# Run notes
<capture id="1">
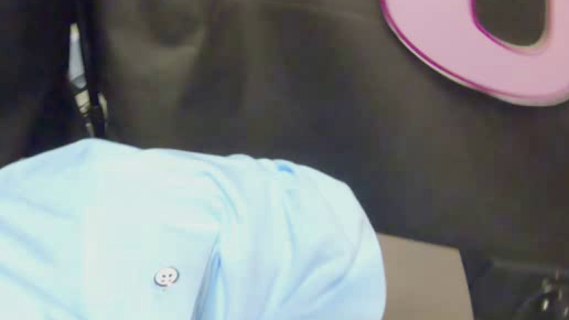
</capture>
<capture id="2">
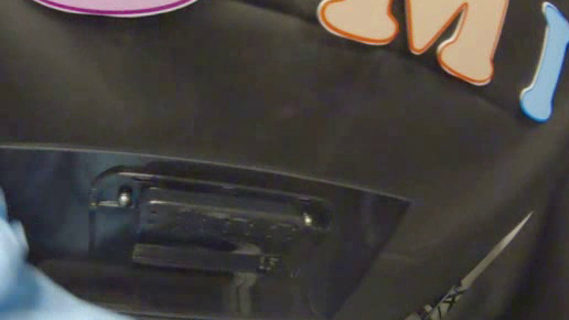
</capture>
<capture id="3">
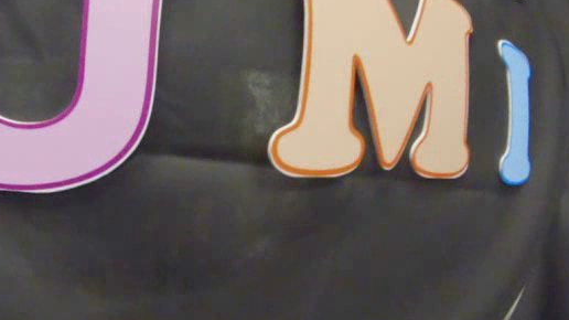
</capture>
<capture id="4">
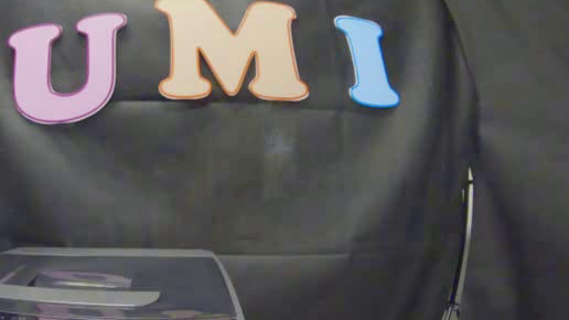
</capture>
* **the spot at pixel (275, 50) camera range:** 81.9 cm
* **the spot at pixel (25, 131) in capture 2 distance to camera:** 41.5 cm
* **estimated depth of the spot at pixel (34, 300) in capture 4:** 28.6 cm
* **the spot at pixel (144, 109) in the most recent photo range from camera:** 72.6 cm
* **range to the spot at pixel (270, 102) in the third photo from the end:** 46.3 cm
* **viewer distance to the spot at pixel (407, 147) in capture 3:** 40.9 cm
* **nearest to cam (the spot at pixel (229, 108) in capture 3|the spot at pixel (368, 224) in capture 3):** The spot at pixel (229, 108) in capture 3
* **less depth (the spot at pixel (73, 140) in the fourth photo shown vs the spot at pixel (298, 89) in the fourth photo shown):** The spot at pixel (73, 140) in the fourth photo shown
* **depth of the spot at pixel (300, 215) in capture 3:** 37.2 cm
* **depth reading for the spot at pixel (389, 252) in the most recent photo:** 86.6 cm
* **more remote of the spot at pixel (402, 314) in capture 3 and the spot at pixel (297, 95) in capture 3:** The spot at pixel (402, 314) in capture 3
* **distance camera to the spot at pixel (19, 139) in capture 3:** 26.4 cm
